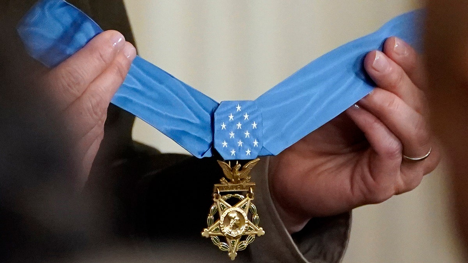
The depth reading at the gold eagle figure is 42.2 cm.
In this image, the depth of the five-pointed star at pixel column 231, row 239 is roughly 42.6 cm.
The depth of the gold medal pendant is 42.1 cm.
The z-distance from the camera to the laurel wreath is 42.4 cm.
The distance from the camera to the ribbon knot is 41.6 cm.
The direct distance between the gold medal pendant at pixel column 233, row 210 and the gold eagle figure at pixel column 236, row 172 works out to 2.7 cm.
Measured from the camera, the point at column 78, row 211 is 44.0 cm away.
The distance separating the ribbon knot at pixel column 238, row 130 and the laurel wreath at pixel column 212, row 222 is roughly 6.7 cm.
